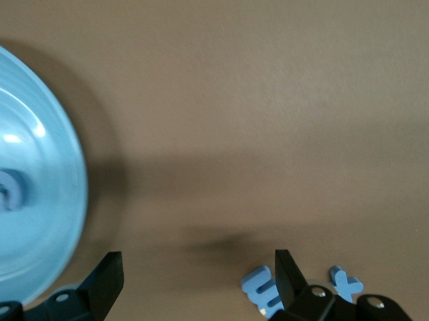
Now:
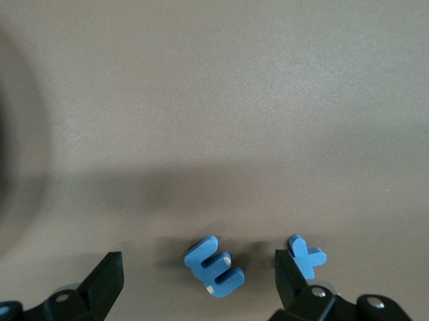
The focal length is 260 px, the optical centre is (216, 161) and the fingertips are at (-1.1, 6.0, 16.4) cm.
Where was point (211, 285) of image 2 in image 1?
[264, 308]
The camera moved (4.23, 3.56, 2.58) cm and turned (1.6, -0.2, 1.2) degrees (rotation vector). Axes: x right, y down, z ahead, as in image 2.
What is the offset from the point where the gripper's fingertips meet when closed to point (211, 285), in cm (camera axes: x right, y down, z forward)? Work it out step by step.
Match in image 1: (264, 308)
Lens distortion: small
Without the rotation = (264, 308) rotated by (-1.6, 0.2, -1.2) degrees = (269, 317)
Parallax in x = 269 − 211 = 58 px
Pixels from centre = 269 − 216 = 53 px
Depth = (focal length × move right − pixels from centre × move ahead) ÷ parallax = (260 × 4.23 − 53 × 2.58) ÷ 58 = (1099.8 − 136.74) ÷ 58 = 963.06 ÷ 58 = 16.6 cm
Right of the camera = (x − centre x) × depth ÷ focal length = (211 − 216) × 16.6 ÷ 260 = -0.3 cm
Down from the camera = (y − centre y) × depth ÷ focal length = (285 − 161) × 16.6 ÷ 260 = 7.9 cm
From the fingertips = (right, down, depth) − fingertips = (-0.3, 7.9, 16.6) − (-1.1, 6.0, 16.4) = (0.8, 1.9, 0.2) cm
If I closed now, would that point be between the fingertips? no
